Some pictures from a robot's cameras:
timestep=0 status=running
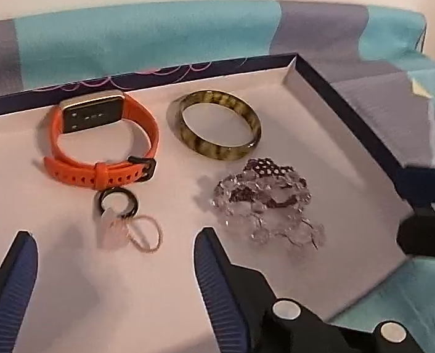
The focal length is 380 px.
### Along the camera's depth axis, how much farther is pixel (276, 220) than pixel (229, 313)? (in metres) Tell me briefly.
0.139 m.

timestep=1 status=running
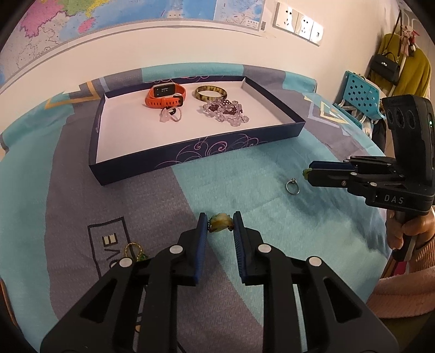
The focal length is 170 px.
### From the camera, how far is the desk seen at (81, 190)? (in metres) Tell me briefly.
Approximately 0.136 m.

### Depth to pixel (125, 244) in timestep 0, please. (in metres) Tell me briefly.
Estimated at 0.190 m.

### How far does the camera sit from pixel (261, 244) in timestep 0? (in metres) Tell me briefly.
Close to 0.216 m.

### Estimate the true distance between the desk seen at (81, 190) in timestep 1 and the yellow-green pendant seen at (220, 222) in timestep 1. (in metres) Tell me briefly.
Straight line: 0.153 m.

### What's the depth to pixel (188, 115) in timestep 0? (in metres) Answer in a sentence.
Its depth is about 0.265 m.

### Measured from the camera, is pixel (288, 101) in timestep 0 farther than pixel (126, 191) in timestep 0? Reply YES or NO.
YES

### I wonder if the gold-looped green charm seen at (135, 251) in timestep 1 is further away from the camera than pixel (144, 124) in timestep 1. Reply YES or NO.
NO

